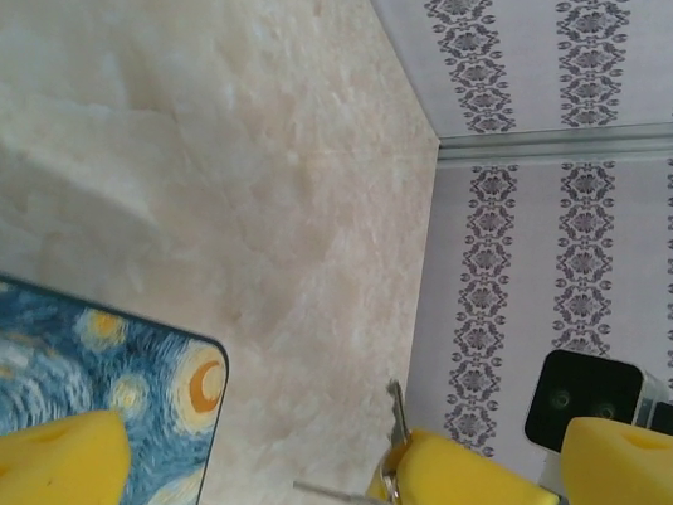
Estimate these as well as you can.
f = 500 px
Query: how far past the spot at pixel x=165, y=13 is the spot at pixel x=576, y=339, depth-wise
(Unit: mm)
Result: Approximately 389 millimetres.
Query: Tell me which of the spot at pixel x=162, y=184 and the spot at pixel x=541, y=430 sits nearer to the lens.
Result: The spot at pixel x=541, y=430.
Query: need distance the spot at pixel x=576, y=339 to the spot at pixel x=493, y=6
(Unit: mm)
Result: Approximately 425 millimetres.
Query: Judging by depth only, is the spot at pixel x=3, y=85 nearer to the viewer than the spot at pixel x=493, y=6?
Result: Yes.
